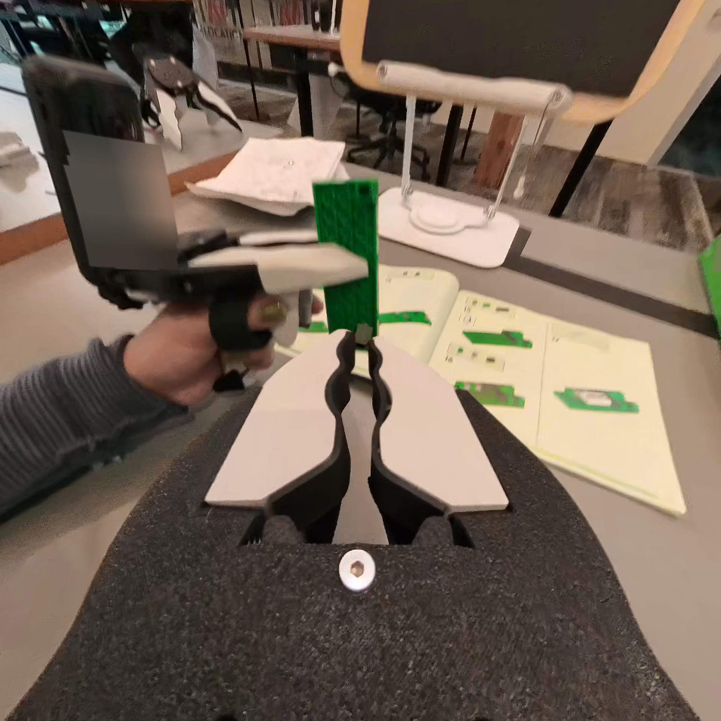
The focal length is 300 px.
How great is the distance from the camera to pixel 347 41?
1.187 feet

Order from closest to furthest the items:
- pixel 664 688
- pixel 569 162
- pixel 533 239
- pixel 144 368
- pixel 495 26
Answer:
pixel 664 688 < pixel 144 368 < pixel 495 26 < pixel 533 239 < pixel 569 162

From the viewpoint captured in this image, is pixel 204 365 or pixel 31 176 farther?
pixel 31 176

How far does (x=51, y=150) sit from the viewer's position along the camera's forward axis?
146 millimetres

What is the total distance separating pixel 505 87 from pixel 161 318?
38.5 centimetres

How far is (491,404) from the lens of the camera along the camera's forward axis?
26.1 cm

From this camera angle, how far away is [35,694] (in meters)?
0.041

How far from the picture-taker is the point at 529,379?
280mm

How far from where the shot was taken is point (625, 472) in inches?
8.92

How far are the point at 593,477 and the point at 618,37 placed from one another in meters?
0.377

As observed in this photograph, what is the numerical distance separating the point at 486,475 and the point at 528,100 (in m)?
0.394

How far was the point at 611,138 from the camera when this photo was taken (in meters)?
2.687

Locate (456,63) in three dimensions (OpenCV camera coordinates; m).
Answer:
(0.103, -0.316, 0.322)

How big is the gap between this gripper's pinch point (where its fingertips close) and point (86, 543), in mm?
215

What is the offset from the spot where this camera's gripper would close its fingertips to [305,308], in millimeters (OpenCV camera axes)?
(-37, -25, 58)

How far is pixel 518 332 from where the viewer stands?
320 millimetres

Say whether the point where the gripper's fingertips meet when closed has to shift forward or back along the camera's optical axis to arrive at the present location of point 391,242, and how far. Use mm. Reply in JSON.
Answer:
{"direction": "forward", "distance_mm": 288}

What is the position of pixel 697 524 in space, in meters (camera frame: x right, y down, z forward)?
(0.232, 0.113, 0.208)

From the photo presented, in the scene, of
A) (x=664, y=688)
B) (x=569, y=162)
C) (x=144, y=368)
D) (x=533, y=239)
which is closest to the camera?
(x=664, y=688)

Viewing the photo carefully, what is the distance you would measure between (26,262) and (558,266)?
671 mm

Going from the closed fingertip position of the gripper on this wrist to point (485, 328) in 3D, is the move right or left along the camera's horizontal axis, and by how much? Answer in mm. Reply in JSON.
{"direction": "right", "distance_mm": 132}

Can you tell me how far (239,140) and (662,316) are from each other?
29.21 inches

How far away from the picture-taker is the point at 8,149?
46.9 centimetres

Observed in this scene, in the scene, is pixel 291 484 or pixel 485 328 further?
pixel 485 328

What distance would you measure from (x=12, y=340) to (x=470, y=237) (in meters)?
0.537

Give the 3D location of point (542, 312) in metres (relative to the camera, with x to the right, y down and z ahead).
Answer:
(0.208, -0.055, 0.345)

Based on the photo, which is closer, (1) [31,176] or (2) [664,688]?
(2) [664,688]
